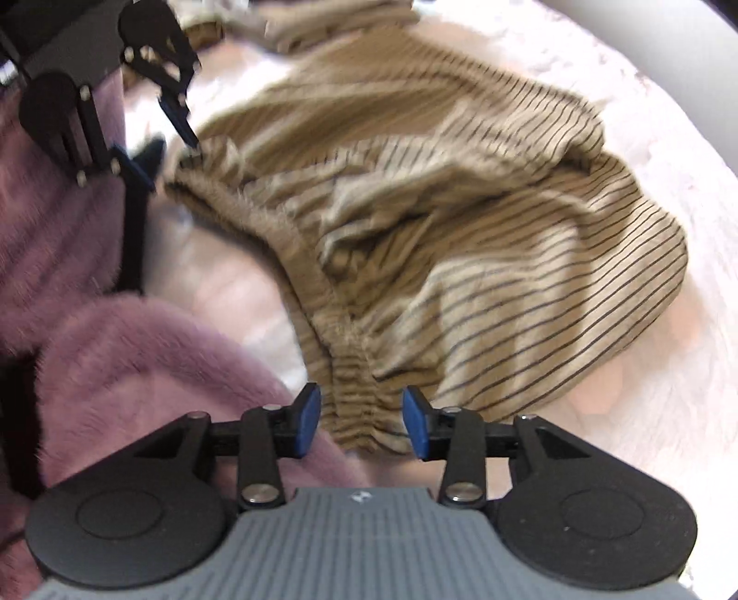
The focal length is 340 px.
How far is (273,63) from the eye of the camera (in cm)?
35.4

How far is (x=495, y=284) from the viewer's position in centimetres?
23.9

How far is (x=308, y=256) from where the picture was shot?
0.237m

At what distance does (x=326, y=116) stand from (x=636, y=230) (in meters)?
0.353

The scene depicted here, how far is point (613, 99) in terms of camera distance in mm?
416

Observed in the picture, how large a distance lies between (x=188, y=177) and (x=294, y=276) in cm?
14.0

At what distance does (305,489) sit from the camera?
58 mm

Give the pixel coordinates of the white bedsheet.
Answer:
(668, 415)

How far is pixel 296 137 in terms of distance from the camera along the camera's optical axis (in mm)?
287

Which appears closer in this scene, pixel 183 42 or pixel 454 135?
pixel 183 42

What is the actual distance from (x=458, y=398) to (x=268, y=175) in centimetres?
23.3

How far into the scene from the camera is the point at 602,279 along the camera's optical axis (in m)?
0.258

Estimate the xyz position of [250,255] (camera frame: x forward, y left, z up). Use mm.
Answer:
(250, 85, 42)

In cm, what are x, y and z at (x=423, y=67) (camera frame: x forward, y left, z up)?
(35.7, -7.6, 31.1)

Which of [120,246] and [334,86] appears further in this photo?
[334,86]

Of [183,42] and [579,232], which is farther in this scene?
[579,232]

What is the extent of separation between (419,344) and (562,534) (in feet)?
0.593

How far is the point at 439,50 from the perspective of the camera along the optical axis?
38.5 cm
